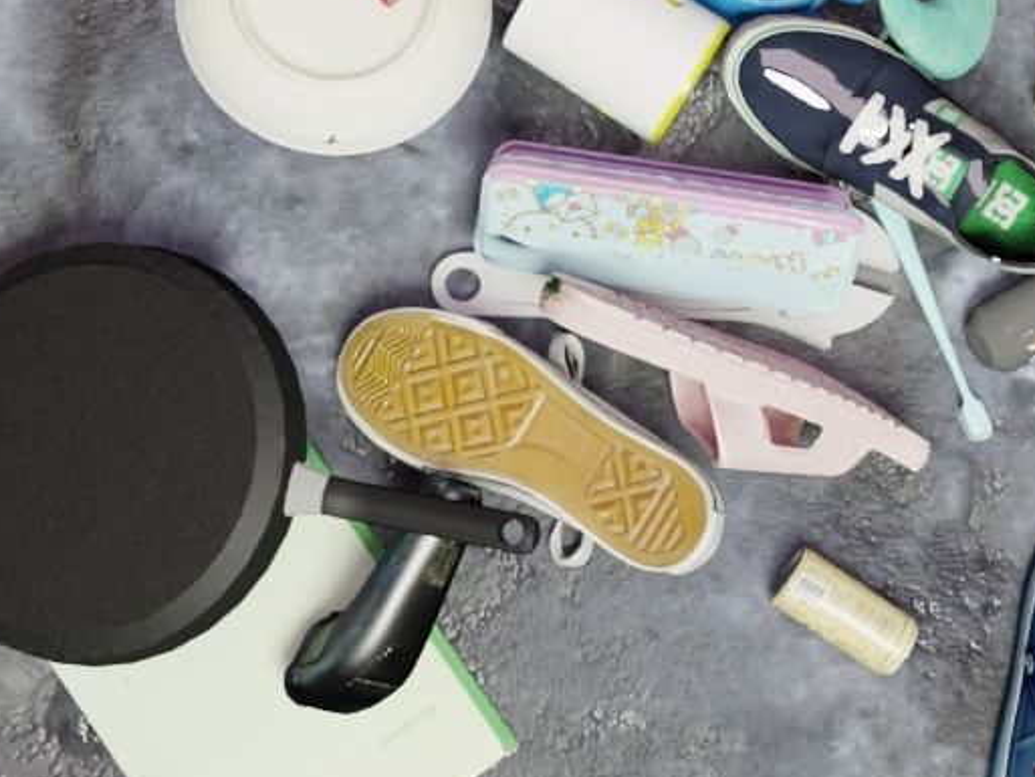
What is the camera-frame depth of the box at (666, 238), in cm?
104.5
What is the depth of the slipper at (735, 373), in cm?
103.0
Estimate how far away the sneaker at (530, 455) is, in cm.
102.4
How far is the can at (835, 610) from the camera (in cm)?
105.7
